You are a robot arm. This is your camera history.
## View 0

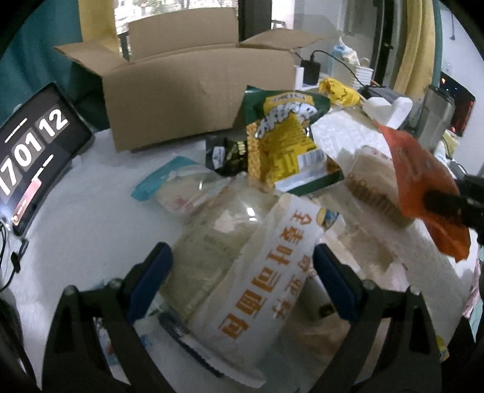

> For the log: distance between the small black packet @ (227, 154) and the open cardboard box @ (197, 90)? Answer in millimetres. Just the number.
90
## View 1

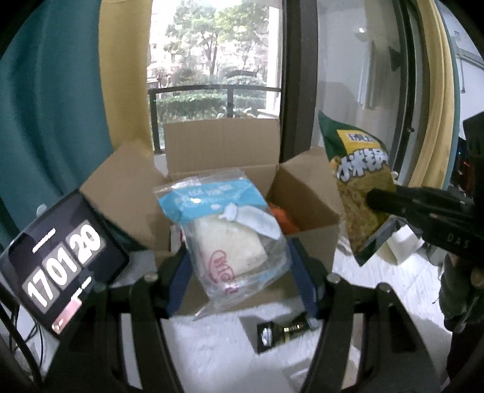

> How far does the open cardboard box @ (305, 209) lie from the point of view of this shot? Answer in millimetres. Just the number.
351
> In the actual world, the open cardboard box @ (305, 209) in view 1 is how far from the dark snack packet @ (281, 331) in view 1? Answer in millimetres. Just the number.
231
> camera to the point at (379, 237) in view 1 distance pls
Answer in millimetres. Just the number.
130
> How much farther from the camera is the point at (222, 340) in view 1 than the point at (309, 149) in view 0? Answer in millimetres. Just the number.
49
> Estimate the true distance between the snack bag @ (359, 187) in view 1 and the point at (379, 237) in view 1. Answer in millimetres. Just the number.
50
